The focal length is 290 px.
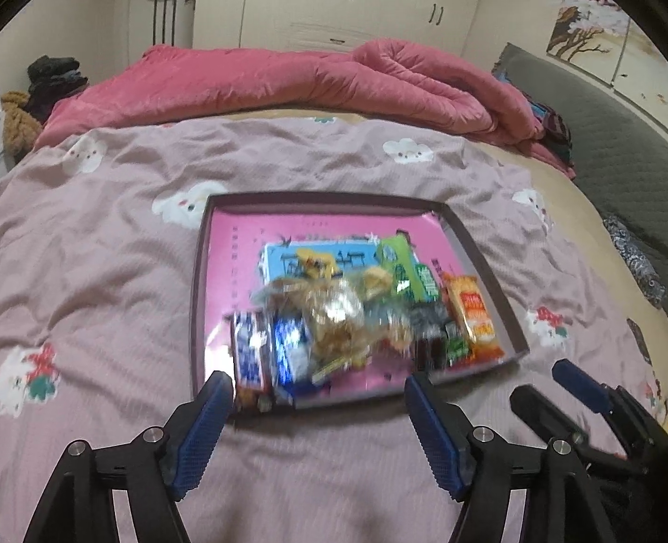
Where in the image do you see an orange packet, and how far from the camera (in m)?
(472, 316), 0.254 m

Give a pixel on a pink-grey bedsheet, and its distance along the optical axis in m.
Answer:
(92, 277), 0.203 m

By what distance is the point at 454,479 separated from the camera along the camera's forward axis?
58 mm

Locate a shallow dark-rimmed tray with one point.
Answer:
[199,277]

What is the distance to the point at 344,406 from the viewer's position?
0.639 ft

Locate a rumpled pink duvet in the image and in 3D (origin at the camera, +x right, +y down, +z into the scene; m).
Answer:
[309,90], at (-0.052, -0.437, 0.599)

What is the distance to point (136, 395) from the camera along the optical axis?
155 mm

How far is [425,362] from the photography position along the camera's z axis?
0.214 meters

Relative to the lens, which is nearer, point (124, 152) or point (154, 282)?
point (154, 282)

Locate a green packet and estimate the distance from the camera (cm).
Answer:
(405, 264), 27.8 cm

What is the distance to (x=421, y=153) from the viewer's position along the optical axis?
1.620ft

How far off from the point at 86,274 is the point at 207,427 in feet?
0.773

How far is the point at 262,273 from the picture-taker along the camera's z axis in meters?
0.268

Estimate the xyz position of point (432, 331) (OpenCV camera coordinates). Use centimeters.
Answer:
(7.8, 4.6, 21.8)

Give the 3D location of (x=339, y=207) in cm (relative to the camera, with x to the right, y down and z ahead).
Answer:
(0.7, -7.8, 34.5)

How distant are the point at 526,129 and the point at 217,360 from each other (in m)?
1.272

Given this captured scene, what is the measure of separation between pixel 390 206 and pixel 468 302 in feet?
0.519

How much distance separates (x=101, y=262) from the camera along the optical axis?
217mm

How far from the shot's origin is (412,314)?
0.798 ft

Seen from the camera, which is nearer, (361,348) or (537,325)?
(361,348)

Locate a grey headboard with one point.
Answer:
(633, 132)

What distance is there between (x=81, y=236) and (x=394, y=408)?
14.27 inches

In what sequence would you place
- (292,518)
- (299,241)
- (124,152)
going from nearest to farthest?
1. (292,518)
2. (299,241)
3. (124,152)
